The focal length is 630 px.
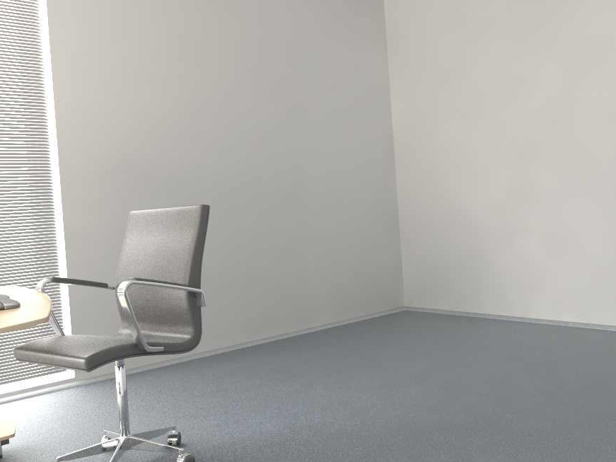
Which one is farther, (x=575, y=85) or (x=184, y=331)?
(x=575, y=85)

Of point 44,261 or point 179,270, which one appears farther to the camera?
point 44,261

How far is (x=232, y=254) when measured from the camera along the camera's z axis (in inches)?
185

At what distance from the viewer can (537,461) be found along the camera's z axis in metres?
2.34

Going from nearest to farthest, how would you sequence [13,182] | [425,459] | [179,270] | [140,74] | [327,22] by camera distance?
1. [425,459]
2. [179,270]
3. [13,182]
4. [140,74]
5. [327,22]

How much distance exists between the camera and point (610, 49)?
14.1 ft

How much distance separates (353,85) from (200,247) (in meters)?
3.34

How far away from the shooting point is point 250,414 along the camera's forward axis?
312 centimetres

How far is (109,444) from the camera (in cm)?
256

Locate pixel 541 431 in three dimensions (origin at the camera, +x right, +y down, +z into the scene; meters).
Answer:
(0.97, 0.84, 2.63)

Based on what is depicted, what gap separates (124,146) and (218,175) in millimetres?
738

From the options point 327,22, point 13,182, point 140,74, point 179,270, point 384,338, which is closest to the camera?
point 179,270

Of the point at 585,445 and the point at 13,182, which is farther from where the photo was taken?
the point at 13,182

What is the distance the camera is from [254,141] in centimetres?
485

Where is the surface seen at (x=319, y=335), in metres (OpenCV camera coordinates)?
(0.09, 0.82, 4.99)

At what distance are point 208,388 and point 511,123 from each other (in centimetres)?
307

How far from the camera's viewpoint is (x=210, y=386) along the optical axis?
12.1ft

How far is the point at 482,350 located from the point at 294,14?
3032mm

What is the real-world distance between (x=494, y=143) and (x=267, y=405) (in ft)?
9.73

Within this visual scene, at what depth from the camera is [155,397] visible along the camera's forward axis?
355 centimetres

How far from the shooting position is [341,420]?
2.94 meters

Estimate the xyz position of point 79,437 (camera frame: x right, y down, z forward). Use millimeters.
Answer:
(-1074, 971, 2966)

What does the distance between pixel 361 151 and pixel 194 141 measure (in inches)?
66.7
